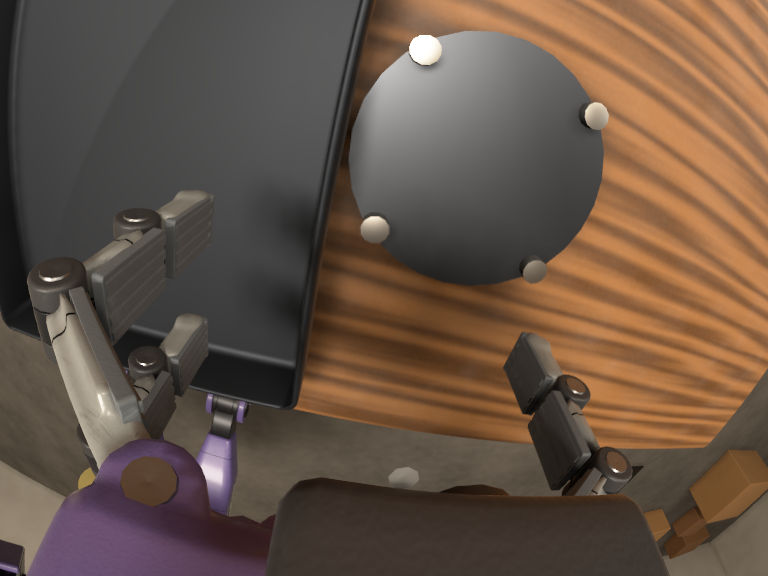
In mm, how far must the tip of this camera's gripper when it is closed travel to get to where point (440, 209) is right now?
92

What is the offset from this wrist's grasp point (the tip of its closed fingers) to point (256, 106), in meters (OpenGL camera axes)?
(-0.062, 0.110, -0.034)

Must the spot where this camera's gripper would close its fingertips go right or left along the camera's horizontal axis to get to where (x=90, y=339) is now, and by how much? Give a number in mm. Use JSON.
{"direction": "left", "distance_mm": 44}

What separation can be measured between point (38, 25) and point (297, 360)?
0.958 ft

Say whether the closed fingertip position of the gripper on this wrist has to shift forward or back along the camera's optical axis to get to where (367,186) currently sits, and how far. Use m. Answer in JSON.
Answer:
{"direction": "forward", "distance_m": 0.055}

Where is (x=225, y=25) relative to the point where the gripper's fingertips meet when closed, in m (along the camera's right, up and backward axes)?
(-0.077, 0.152, -0.011)

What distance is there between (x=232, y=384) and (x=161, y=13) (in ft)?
0.773

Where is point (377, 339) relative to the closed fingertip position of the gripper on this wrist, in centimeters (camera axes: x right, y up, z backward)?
(0.3, -2.3, -11.2)

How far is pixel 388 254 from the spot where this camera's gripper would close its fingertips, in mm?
88

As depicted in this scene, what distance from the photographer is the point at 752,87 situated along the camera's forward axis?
0.548ft

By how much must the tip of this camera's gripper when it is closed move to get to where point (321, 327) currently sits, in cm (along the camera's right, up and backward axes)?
(-3.5, -1.5, -10.7)

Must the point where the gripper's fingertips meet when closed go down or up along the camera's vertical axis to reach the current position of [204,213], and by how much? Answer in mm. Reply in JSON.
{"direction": "up", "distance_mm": 37}

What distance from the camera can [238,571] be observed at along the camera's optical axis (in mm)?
31

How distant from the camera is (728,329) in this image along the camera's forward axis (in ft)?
0.885

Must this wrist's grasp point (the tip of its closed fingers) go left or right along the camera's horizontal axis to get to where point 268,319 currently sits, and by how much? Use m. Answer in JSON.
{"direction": "left", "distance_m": 0.070}

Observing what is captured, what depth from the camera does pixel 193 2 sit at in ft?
0.511

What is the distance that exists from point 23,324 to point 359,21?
32.2 cm

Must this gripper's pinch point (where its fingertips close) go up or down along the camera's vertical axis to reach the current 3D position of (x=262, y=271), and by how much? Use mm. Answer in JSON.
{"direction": "up", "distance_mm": 22}

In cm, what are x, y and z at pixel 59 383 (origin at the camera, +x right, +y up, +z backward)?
(-161.4, -47.5, -143.7)

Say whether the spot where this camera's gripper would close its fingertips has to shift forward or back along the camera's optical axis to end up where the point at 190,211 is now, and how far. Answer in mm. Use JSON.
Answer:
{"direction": "back", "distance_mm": 43}
